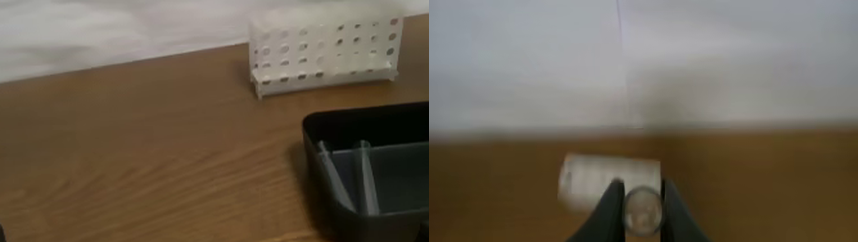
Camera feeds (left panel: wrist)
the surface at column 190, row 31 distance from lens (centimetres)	63.0
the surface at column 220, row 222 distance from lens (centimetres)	34.8
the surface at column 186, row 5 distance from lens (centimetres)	60.7
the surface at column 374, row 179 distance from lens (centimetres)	37.8
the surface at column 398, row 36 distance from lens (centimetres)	49.8
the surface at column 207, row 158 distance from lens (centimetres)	42.0
